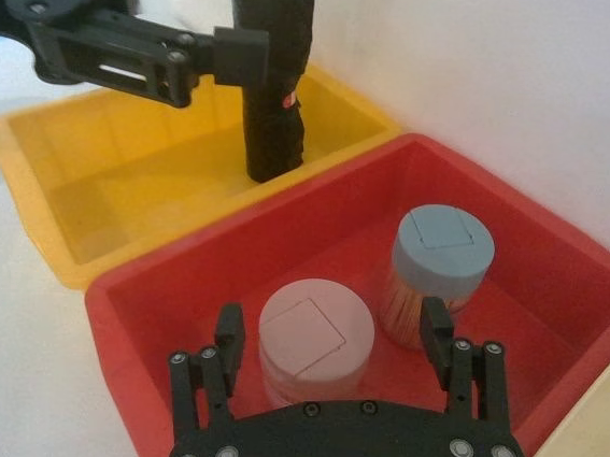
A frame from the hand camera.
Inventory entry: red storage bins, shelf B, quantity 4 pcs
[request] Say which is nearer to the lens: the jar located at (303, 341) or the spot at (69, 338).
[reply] jar located at (303, 341)
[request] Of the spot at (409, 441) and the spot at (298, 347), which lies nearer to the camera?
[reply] spot at (409, 441)
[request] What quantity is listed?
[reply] 4 pcs
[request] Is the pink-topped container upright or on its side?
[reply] Standing upright
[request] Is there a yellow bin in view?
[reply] Yes, a yellow bin is in view.
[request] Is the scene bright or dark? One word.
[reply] Bright
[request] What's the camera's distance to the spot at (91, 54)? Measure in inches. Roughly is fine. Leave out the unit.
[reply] 5
